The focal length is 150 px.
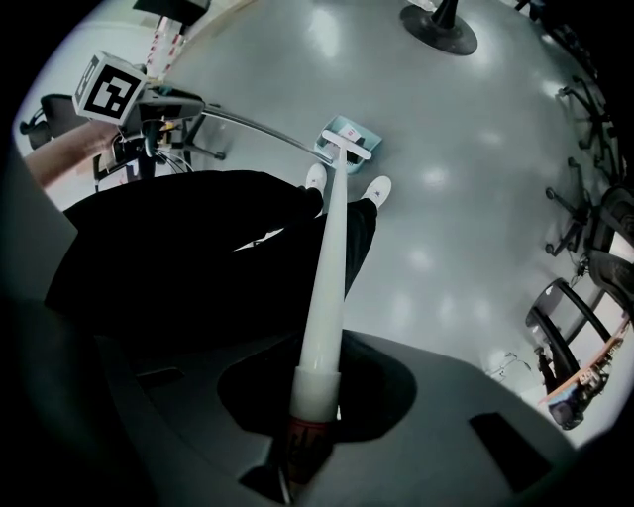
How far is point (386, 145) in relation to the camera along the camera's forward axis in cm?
59.1

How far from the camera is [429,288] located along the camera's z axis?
32.61 inches

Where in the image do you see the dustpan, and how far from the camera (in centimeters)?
(351,130), 60.6 centimeters

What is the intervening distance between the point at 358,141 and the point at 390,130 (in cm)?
16.9

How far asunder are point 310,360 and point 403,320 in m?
1.194

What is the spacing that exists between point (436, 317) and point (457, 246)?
56.8 centimetres

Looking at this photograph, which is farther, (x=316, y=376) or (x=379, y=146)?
(x=379, y=146)

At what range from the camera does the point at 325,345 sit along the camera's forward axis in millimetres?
90

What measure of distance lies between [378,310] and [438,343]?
2.287 feet

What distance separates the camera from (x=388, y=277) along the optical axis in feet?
2.913

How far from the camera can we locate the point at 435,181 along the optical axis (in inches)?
23.10

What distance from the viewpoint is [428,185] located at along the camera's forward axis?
607 millimetres

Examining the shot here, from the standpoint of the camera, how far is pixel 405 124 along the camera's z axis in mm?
516

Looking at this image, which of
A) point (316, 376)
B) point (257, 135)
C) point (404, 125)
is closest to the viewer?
point (316, 376)

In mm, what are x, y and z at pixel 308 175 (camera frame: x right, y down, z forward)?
(-55, -414, 739)

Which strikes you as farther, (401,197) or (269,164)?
(269,164)

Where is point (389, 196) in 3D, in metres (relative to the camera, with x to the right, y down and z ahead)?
(0.360, -0.292, 0.694)

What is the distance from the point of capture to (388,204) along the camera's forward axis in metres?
0.712

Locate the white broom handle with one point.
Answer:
[327,278]
